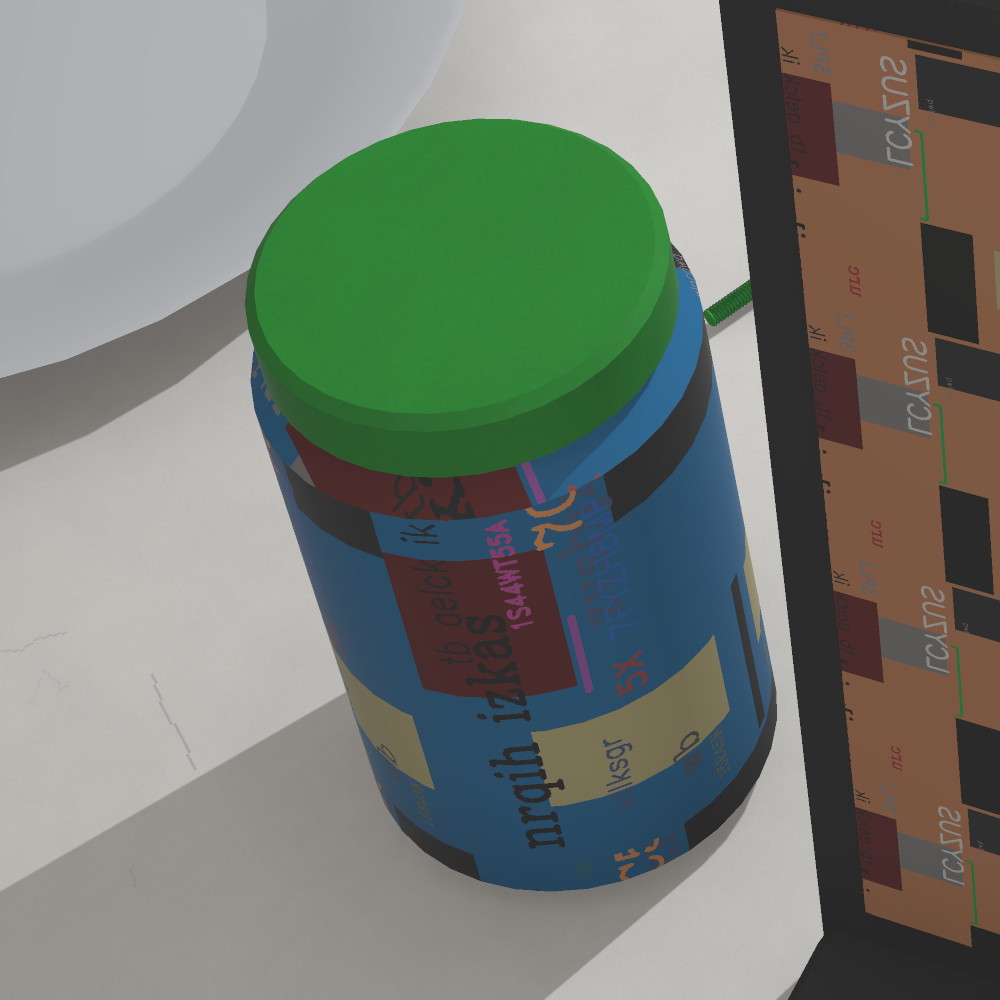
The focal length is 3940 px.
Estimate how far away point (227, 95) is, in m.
0.861
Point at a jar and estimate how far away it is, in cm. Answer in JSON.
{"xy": [515, 500], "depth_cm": 62.6}
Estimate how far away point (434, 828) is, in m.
0.703
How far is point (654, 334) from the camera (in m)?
0.628
